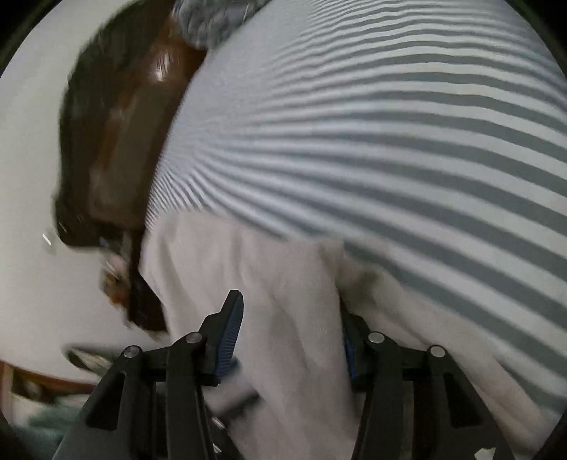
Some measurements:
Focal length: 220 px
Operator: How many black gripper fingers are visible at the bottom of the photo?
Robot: There are two black gripper fingers.
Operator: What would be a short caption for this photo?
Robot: Gripper holding bed fabric
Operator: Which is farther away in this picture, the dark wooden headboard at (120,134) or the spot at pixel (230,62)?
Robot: dark wooden headboard at (120,134)
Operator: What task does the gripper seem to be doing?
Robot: It seems to be making the bed by pulling on a pale cover.
